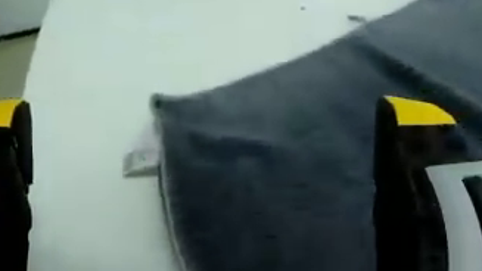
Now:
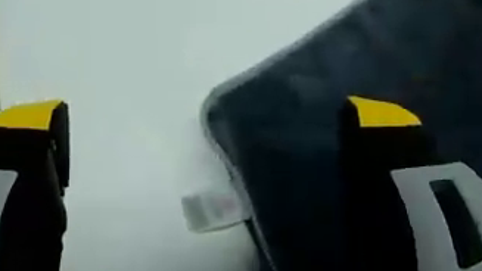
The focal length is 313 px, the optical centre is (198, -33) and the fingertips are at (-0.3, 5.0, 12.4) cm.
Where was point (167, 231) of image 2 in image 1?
[105, 172]
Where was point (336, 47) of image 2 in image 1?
[253, 87]
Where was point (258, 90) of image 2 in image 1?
[194, 101]
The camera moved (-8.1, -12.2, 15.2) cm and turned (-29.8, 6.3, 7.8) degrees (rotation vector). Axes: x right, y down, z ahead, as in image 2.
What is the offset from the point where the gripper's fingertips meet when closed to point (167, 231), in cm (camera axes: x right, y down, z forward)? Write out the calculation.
In image 1: (105, 172)
Lens distortion: too large to triangulate
Depth ≈ 16.1 cm
Right of the camera ≈ -2.2 cm
Down from the camera ≈ 18.7 cm
Offset = (right, down, depth) - fingertips = (-2.2, 18.7, 16.1) - (-0.3, 5.0, 12.4) = (-1.9, 13.7, 3.7) cm
Between the fingers? no
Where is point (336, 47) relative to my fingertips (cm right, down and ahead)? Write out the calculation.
In image 1: (253, 87)
Lens distortion: significant, but it mostly cancels in the depth
Corrected for the turn = (253, 87) rotated by (29.8, -6.3, -7.8) degrees = (219, -87)
Shift in y = -87 - 47 = -134 px
Pixels from centre = -87 - (-33) = -54 px
Depth = (focal length × move down - pixels from centre × move ahead) / shift = (313 × (-12.2) - (-54) × 15.2) / (-134) = (-3818.6 - (-820.8)) / (-134) = -2997.8 / (-134) = 22.4 cm
Right of the camera ≈ 10.9 cm
Down from the camera ≈ 6.4 cm
Offset = (right, down, depth) - fingertips = (10.9, 6.4, 22.4) - (-0.3, 5.0, 12.4) = (11.2, 1.4, 10.0) cm
Between the fingers? no
